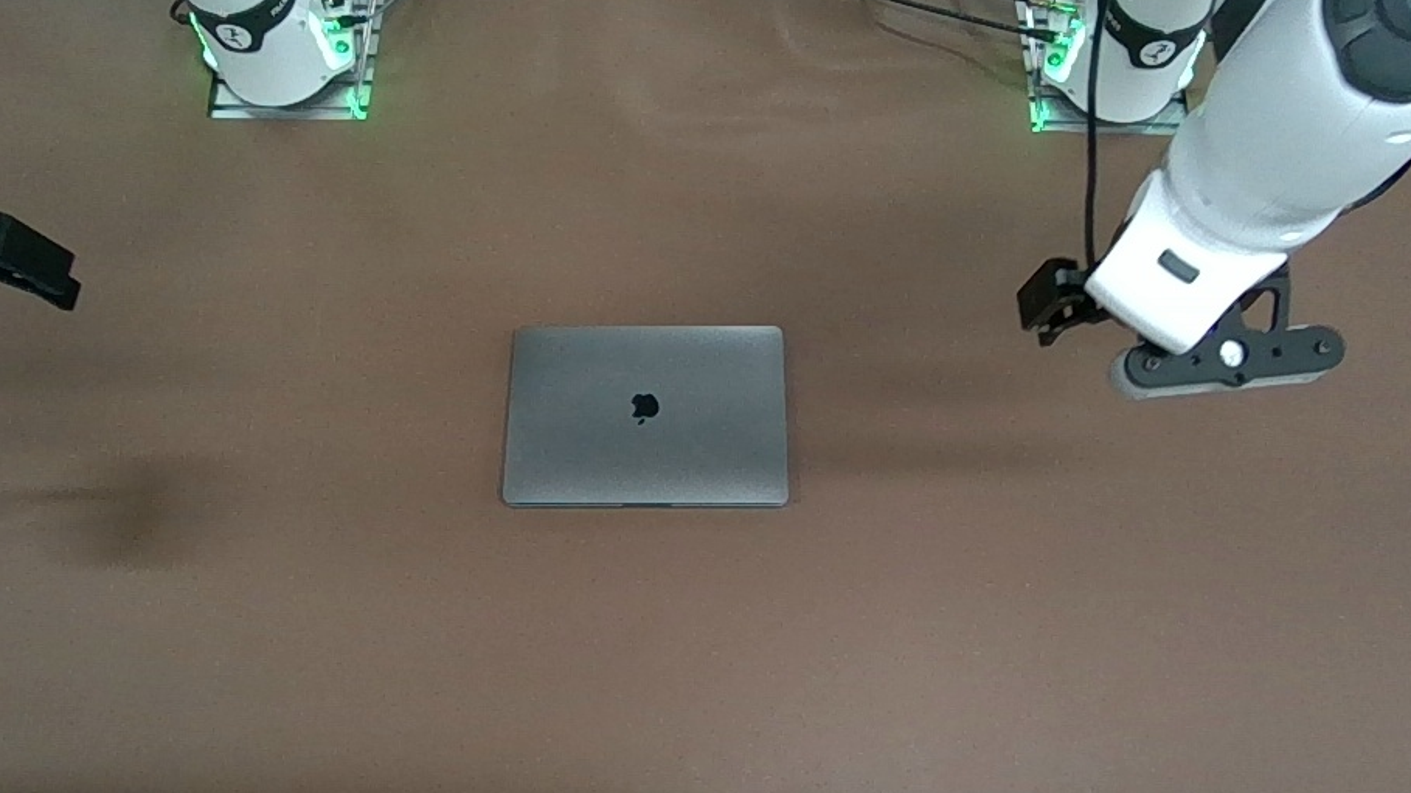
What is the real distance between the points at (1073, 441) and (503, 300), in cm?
66.3
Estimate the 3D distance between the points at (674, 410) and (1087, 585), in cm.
47.5
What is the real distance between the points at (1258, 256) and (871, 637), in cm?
62.0
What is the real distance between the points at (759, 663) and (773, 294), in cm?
42.5
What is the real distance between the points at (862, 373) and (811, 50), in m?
0.427
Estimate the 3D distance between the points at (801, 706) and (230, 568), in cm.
61.6
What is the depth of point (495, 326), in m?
1.162
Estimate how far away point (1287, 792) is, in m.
1.002
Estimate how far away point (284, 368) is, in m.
1.144
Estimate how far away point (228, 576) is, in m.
1.068
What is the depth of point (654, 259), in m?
1.191
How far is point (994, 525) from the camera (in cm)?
108.6
